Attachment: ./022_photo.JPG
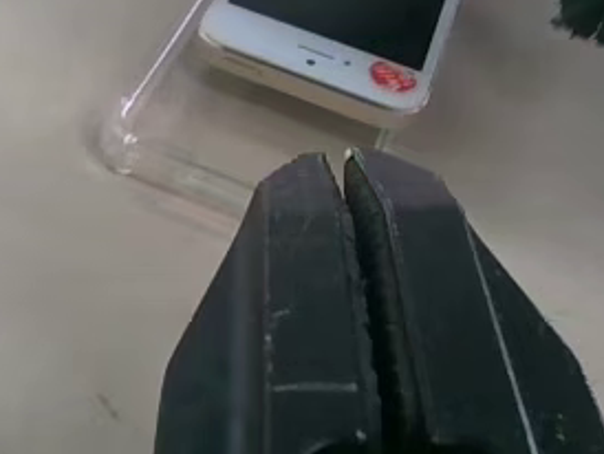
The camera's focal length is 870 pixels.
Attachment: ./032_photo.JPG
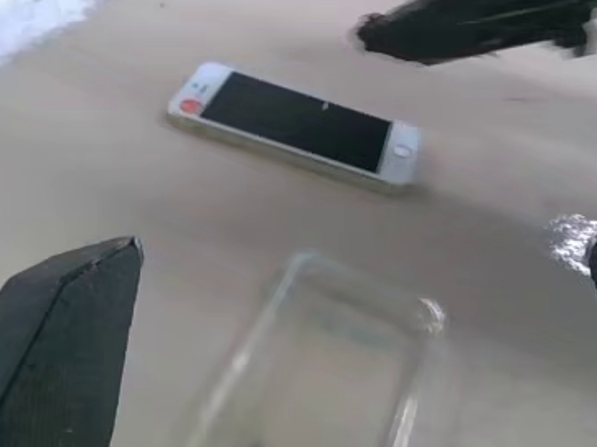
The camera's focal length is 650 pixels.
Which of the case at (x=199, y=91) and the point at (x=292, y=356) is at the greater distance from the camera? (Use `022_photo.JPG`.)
The farther one is the case at (x=199, y=91).

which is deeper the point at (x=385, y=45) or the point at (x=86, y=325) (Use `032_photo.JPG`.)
That would be the point at (x=385, y=45).

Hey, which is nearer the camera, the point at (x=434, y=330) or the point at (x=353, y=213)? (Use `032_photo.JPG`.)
The point at (x=434, y=330) is closest.

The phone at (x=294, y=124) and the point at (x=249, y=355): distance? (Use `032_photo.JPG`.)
Just about 140 mm.

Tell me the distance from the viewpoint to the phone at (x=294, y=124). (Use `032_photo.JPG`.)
Somewhere near 321 mm.

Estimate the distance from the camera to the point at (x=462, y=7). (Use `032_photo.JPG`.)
Roughly 234 mm.

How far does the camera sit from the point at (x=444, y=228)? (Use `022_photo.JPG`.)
The camera is 75 mm from the point at (x=444, y=228).

